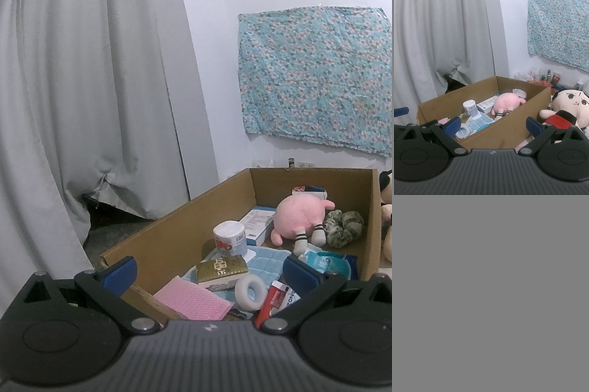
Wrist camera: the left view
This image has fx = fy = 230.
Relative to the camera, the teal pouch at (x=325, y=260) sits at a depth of 25.1 centimetres.
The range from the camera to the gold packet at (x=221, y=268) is 31.6 centimetres.
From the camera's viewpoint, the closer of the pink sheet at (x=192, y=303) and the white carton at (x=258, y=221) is the pink sheet.
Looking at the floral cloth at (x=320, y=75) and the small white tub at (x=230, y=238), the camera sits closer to the small white tub.
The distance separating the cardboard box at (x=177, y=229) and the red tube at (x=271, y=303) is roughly 16.8 centimetres.
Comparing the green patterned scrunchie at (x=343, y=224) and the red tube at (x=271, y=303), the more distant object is the green patterned scrunchie.
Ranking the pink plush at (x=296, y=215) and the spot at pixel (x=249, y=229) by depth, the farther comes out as the spot at pixel (x=249, y=229).
